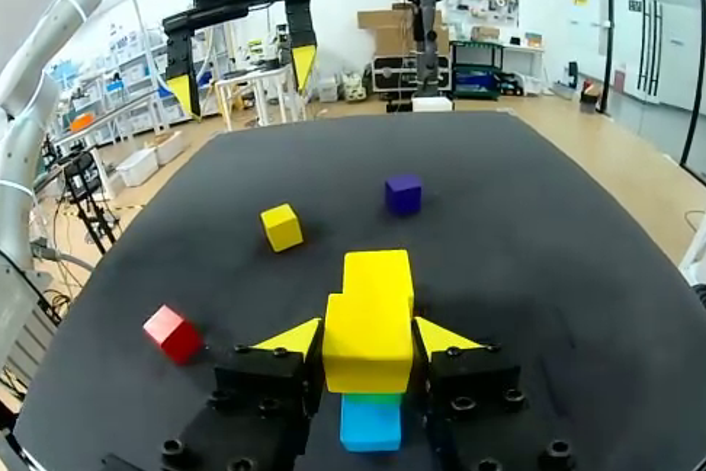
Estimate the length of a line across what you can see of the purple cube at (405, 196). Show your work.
Real size ~ 3.8 cm
Edge pixels: (385, 196), (422, 196)
Size in pixels = 422 - 385 = 37 px
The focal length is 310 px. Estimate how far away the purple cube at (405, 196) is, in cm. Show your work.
Distance = focal length * real size / size in pixels = 310 * 3.8 / 37 = 31.8 cm
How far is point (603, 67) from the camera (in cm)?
305.8
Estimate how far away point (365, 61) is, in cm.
382.2
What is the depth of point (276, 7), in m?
3.298
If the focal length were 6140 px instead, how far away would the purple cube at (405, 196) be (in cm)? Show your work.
Distance = focal length * real size / size in pixels = 6140 * 3.8 / 37 = 630.6 cm
